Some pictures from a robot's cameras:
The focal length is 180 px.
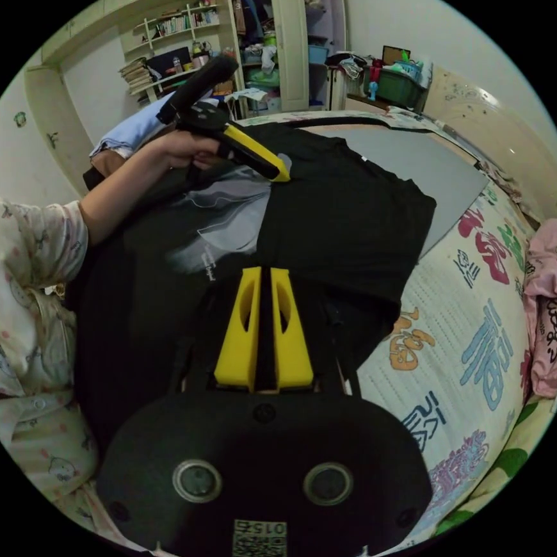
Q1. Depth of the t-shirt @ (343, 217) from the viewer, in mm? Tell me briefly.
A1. Roughly 343 mm.

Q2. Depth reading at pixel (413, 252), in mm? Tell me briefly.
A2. Estimated at 290 mm.

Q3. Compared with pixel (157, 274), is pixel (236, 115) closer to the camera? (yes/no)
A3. No.

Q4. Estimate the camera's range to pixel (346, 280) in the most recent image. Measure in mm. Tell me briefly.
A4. 278 mm or so.

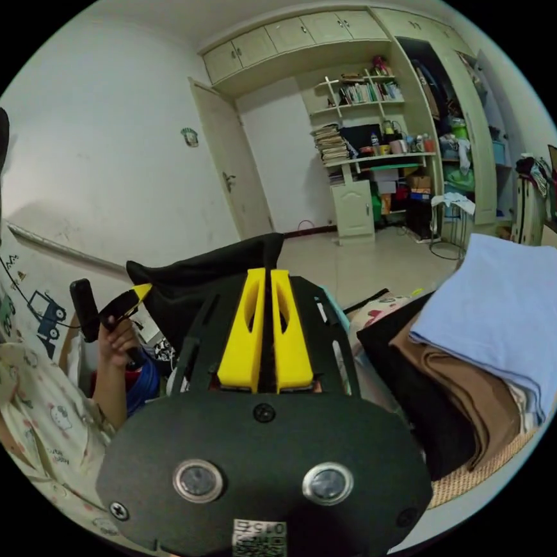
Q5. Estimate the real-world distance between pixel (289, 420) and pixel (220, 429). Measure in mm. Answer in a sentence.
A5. It comes to 20 mm.

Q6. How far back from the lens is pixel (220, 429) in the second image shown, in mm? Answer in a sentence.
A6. It's about 40 mm away.

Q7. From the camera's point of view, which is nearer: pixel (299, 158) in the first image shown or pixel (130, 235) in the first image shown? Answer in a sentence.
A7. It looks like pixel (130, 235) in the first image shown is nearer.

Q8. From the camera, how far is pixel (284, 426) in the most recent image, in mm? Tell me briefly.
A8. 42 mm.

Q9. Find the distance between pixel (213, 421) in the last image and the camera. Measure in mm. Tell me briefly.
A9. About 42 mm from the camera.

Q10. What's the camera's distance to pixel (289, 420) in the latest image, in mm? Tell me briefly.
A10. 44 mm from the camera.

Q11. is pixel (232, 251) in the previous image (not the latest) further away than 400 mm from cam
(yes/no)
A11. No.

